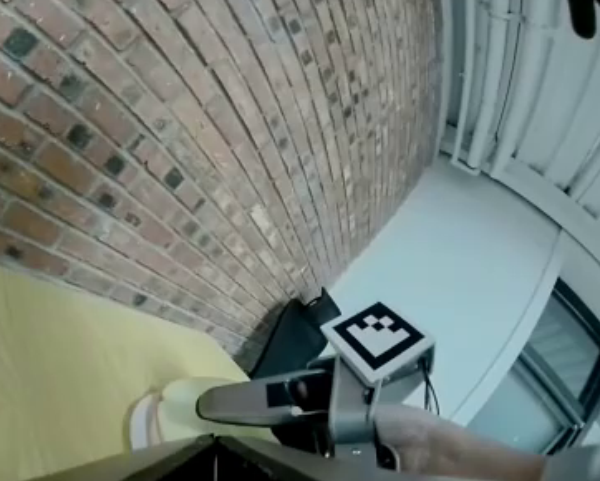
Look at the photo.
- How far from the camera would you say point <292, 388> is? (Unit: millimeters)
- Roughly 165mm from the viewpoint.
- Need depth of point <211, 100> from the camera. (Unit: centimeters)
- Its depth is about 51.1cm.
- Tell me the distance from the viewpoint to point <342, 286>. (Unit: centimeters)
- It's about 173.7cm away.
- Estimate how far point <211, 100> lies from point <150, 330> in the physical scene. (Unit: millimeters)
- Straight line: 491mm.
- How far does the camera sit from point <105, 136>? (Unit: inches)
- That's 14.4in.
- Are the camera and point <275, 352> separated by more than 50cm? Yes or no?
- yes
